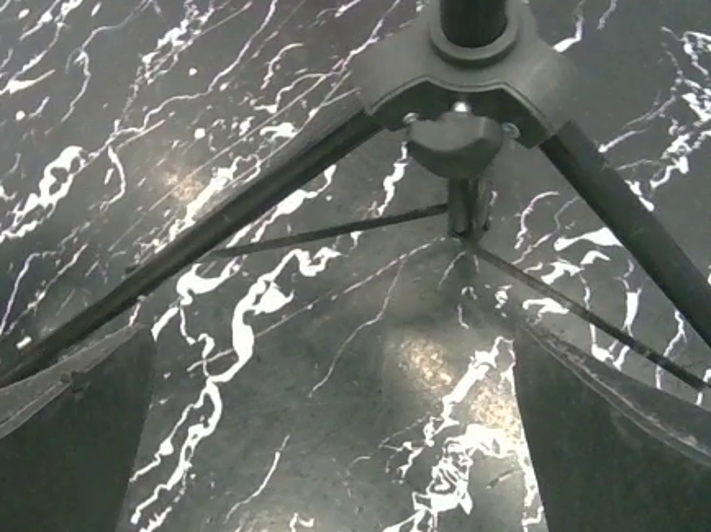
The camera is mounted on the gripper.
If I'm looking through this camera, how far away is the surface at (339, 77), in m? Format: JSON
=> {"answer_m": 0.405}
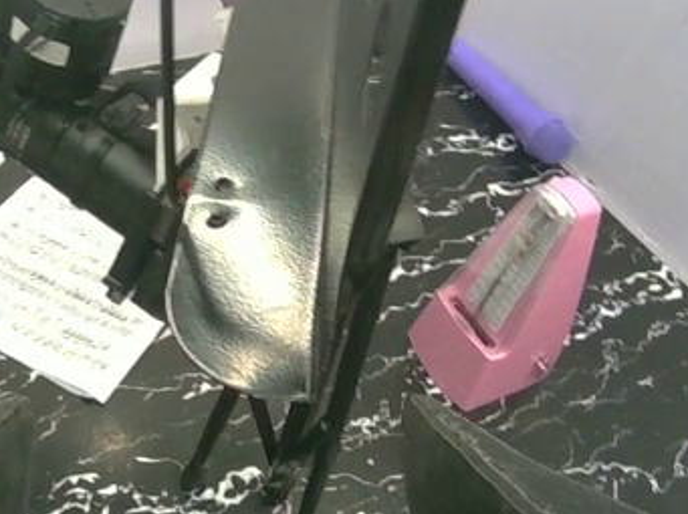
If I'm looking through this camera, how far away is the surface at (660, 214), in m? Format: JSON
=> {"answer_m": 0.881}
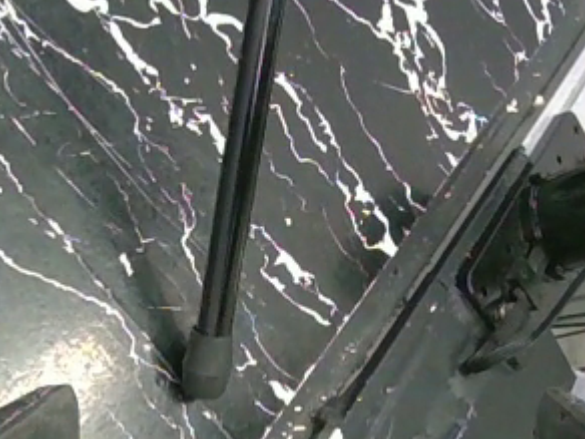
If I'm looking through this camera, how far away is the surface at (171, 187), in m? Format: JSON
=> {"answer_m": 0.319}
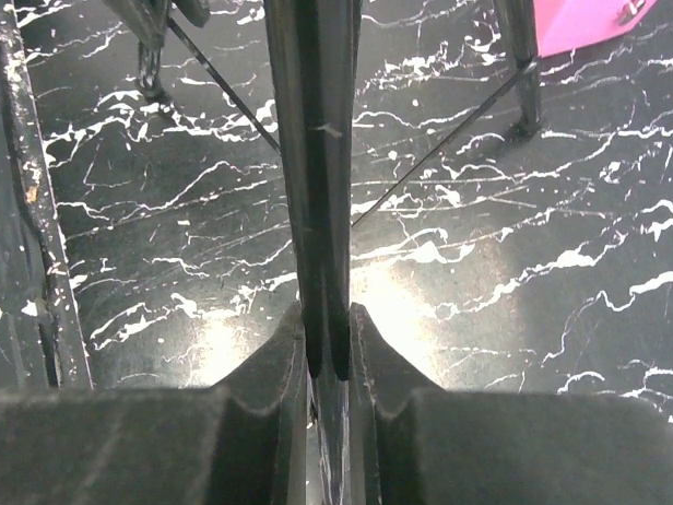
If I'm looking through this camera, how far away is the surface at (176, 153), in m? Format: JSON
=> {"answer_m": 0.330}
